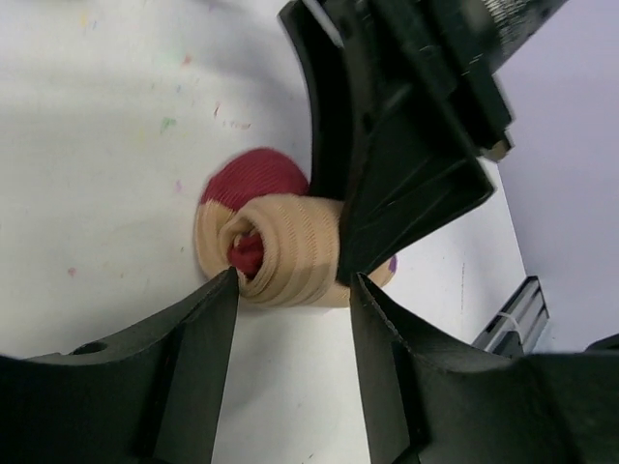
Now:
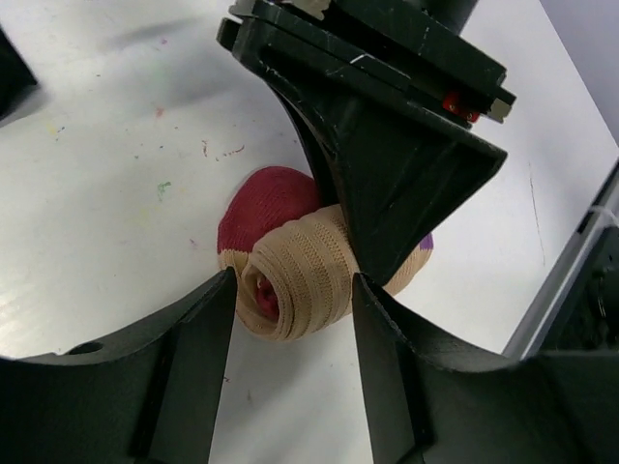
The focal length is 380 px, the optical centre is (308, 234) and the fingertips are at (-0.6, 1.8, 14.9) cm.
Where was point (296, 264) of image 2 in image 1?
[294, 231]
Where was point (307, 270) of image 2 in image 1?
[301, 240]
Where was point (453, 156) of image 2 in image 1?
[453, 177]
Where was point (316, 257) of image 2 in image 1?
[312, 231]
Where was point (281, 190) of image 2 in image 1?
[279, 170]
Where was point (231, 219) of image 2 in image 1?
[225, 178]
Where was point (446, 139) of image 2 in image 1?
[460, 154]
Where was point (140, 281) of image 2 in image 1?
[115, 196]
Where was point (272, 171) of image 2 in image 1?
[272, 153]
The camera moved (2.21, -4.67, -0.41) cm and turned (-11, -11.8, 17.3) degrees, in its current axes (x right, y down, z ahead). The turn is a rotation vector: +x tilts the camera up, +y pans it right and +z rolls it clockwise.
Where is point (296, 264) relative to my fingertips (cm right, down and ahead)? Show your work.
Same point in image 1: (294, 231)
Lens distortion: small
Corrected for the turn = (294, 231) rotated by (11, 11.8, -17.3) degrees = (361, 150)
Disparity in y = 150 - 264 = -114 px
Pixels from centre = 150 - 234 = -84 px
Depth = (focal length * move down - pixels from centre * move ahead) / disparity = (380 * (-4.67) - (-84) * (-0.41)) / (-114) = (-1774.6 - 34.44) / (-114) = -1809.04 / (-114) = 15.9 cm
Right of the camera = (x - centre x) * depth / focal length = (296 - 308) * 15.9 / 380 = -0.5 cm
Down from the camera = (y - centre y) * depth / focal length = (264 - 234) * 15.9 / 380 = 1.3 cm
Offset = (right, down, depth) - fingertips = (-0.5, 1.3, 15.9) - (-0.6, 1.8, 14.9) = (0.1, -0.5, 1.0) cm
Between the fingers? maybe
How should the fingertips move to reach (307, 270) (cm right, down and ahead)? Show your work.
Same point in image 1: (301, 240)
Lens distortion: small
Corrected for the turn = (301, 240) rotated by (11, 11.8, -17.3) degrees = (371, 156)
Disparity in y = 156 - 270 = -114 px
Pixels from centre = 156 - 234 = -78 px
Depth = (focal length * move down - pixels from centre * move ahead) / disparity = (380 * (-4.67) - (-78) * (-0.41)) / (-114) = (-1774.6 - 31.98) / (-114) = -1806.58 / (-114) = 15.8 cm
Right of the camera = (x - centre x) * depth / focal length = (307 - 308) * 15.8 / 380 = 0.0 cm
Down from the camera = (y - centre y) * depth / focal length = (270 - 234) * 15.8 / 380 = 1.5 cm
Offset = (right, down, depth) - fingertips = (0.0, 1.5, 15.8) - (-0.6, 1.8, 14.9) = (0.6, -0.3, 0.9) cm
Between the fingers? maybe
